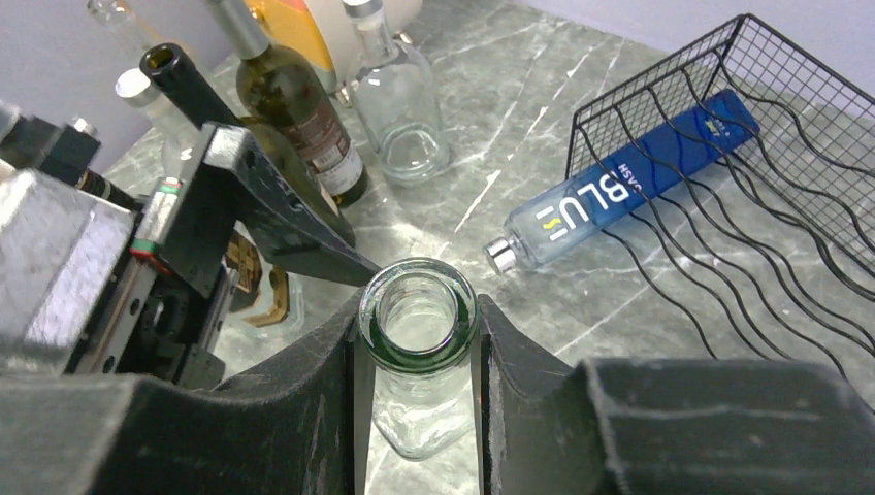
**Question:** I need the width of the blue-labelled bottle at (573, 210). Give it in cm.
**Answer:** The real-world width of the blue-labelled bottle at (573, 210) is close to 5.7 centimeters.

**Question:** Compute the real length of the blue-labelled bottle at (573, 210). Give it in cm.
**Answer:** The longest measurement of the blue-labelled bottle at (573, 210) is around 31.2 centimeters.

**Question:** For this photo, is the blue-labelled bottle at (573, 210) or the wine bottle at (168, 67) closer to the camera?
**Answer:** Of the two, the blue-labelled bottle at (573, 210) and the wine bottle at (168, 67), the one nearest the camera is the wine bottle.

